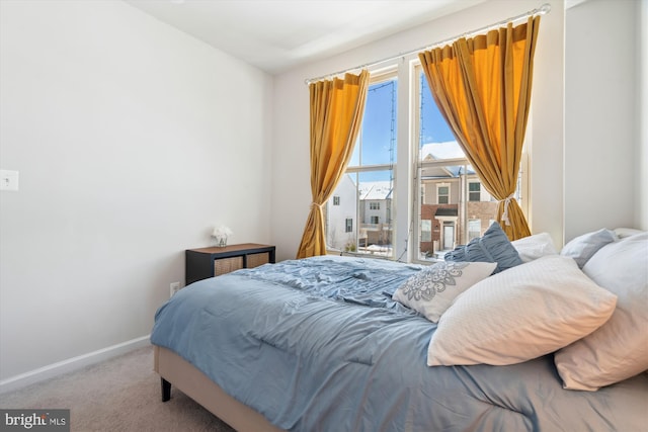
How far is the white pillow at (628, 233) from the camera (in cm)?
149.8
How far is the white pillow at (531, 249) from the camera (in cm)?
151.4
